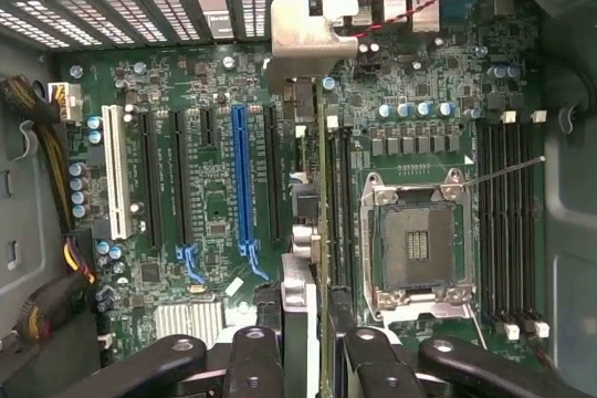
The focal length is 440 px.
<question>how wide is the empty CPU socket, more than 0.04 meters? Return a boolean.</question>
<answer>true</answer>
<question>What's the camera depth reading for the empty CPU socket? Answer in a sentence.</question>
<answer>It's 0.296 meters away.</answer>
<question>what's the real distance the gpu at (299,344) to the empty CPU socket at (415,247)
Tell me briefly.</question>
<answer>Approximately 0.191 meters.</answer>
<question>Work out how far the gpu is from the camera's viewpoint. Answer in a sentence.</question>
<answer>The depth is 0.127 meters.</answer>
